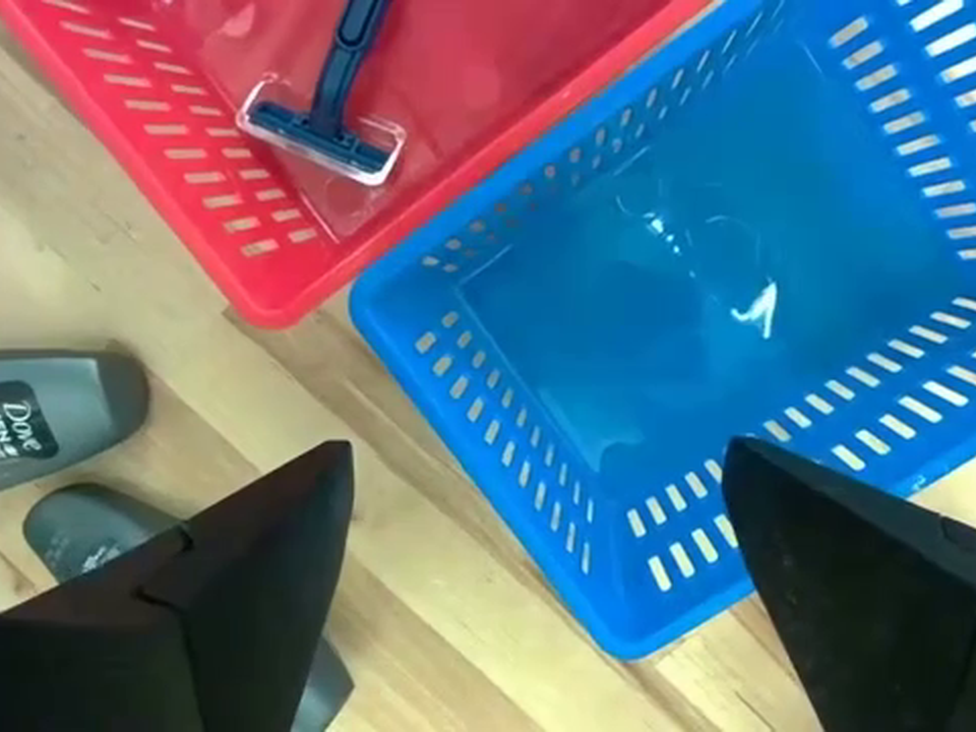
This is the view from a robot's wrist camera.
### Up or down, in the image from the gripper's camera, to point the fingers at the razor @ (332, 120)?
Up

### The razor @ (332, 120), left of the hand or right of it?
Left

### how much do we shift the wrist sideways to center the fingers on the blue basket @ (757, 306)
(Unit: m) A rough figure will do.
Right by 0.07 m

### How far past the fingertips, in the pointing direction, is the blue basket @ (757, 306)? (Unit: m) A rough figure will do.
0.10 m

### How far forward must the end effector still travel before its fingertips come level with the razor @ (332, 120)? (Unit: m) A rough figure will do.
0.10 m

